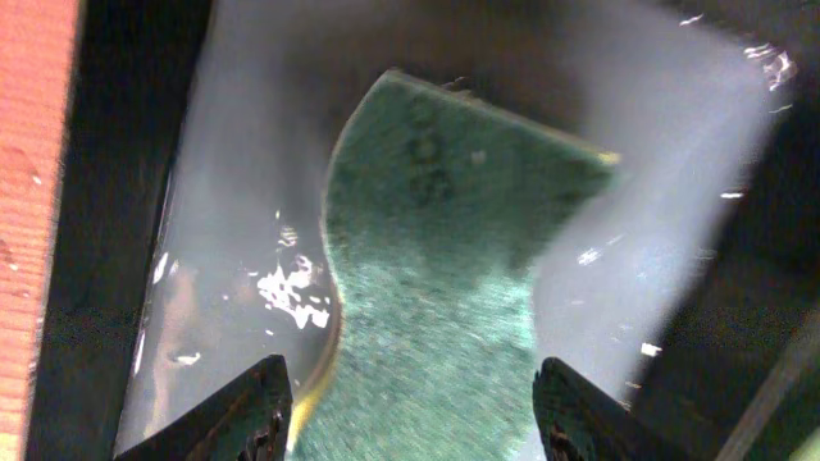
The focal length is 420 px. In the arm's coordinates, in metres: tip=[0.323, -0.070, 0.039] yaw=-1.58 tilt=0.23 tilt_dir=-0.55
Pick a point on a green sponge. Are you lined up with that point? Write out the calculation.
Green sponge: at (436, 282)
Where the gripper would land: (401, 324)
Error right in the image ≈ 0.010 m
Error up in the image ≈ 0.013 m
Image right, in the arm's axes = (cos(yaw), sin(yaw)) = (cos(-1.58), sin(-1.58)) = (-0.009, -1.000)
Image up, in the arm's axes = (-sin(yaw), cos(yaw)) = (1.000, -0.009)
Move = error right · image right + error up · image up = 0.010 · (-0.009, -1.000) + 0.013 · (1.000, -0.009) = (0.013, -0.010) m
New position = tip + move = (0.323, -0.070) + (0.013, -0.010) = (0.336, -0.080) m
Distance to move = √(0.013² + (-0.010)²) = 0.016 m
Lined up (within 0.02 m)? 0.016 < 0.02, so yes
